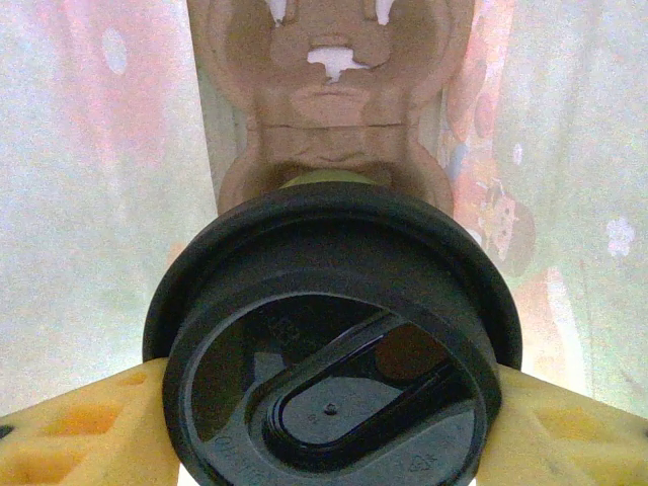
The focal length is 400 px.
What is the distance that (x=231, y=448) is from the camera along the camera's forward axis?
0.085 meters

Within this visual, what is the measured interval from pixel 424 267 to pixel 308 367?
1.23 inches

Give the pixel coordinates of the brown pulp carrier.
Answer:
[329,111]

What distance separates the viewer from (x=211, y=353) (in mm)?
78

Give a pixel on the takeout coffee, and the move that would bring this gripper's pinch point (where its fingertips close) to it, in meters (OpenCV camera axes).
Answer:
(334, 354), offset (0.001, -0.011, -0.015)

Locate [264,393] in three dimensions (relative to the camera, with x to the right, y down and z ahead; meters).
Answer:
(-0.012, 0.031, 0.083)

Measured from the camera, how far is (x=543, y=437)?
0.208 feet

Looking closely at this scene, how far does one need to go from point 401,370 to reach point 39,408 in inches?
2.67

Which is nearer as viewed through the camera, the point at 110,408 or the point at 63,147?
the point at 110,408

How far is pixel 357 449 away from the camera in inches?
3.39

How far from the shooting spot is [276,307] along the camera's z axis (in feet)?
0.257

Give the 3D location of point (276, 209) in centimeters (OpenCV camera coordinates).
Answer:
(-0.9, -0.7, 8.3)

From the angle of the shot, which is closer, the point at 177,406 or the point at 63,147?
the point at 177,406

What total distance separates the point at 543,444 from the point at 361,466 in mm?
37

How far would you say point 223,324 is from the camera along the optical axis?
74mm

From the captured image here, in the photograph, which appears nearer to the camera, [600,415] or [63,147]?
[600,415]

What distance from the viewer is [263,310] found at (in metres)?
0.079

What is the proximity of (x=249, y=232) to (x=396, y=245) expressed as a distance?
3.1cm

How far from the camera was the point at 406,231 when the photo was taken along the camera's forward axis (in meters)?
0.085
